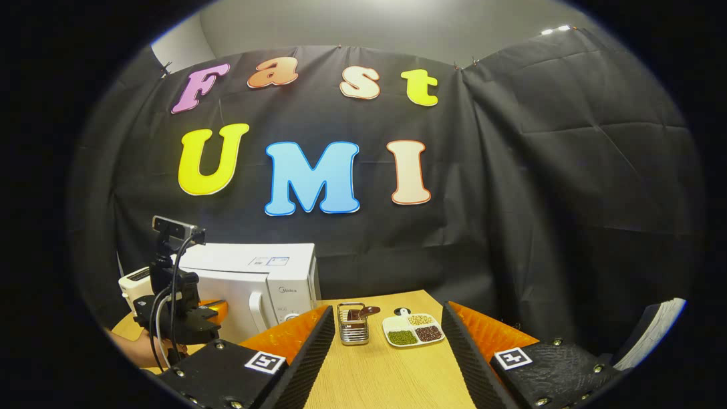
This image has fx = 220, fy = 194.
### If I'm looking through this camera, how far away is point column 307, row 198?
Looks like 29.3 inches.

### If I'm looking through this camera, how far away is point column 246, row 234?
Looks like 26.9 inches.

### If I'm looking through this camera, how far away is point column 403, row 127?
Looks like 33.9 inches.

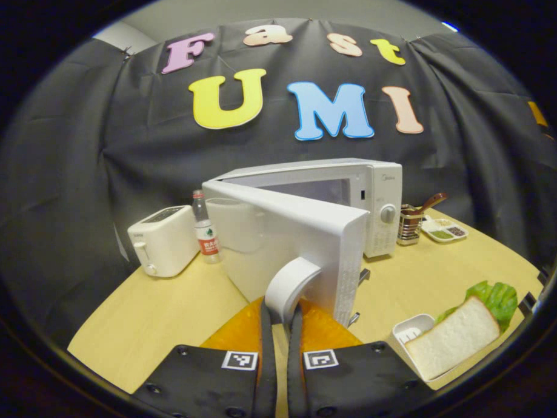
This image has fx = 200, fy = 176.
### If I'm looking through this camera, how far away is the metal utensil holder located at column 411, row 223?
Looks like 18.5 inches.

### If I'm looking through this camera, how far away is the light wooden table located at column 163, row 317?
Looks like 11.9 inches.

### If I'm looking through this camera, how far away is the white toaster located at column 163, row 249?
Looks like 17.3 inches.

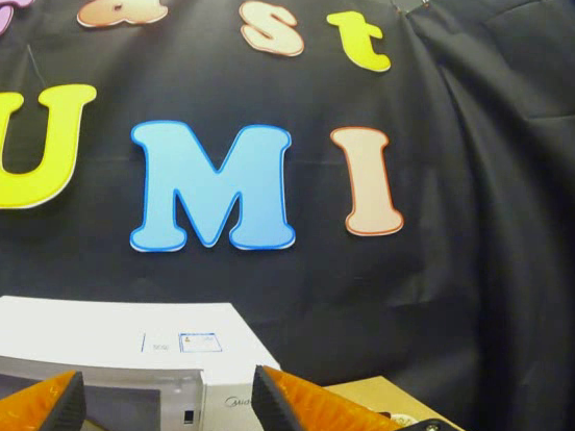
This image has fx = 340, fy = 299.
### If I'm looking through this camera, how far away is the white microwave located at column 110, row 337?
Looks like 12.5 inches.

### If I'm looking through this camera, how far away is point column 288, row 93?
Looks like 30.6 inches.

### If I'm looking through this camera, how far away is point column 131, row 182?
Looks like 23.4 inches.

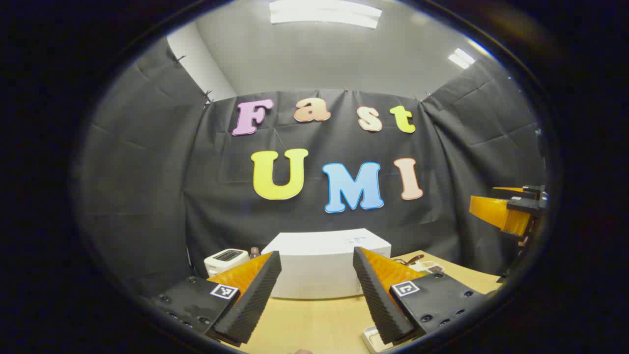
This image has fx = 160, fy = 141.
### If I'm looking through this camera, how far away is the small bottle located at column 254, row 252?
Looks like 22.2 inches.

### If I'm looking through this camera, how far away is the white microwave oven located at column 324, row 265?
Looks like 17.2 inches.

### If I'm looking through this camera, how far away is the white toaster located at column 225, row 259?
Looks like 19.7 inches.

